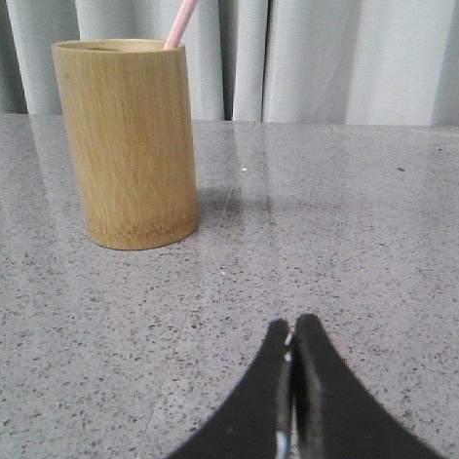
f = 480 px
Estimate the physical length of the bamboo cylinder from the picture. In real life, the bamboo cylinder is about 0.147 meters long.
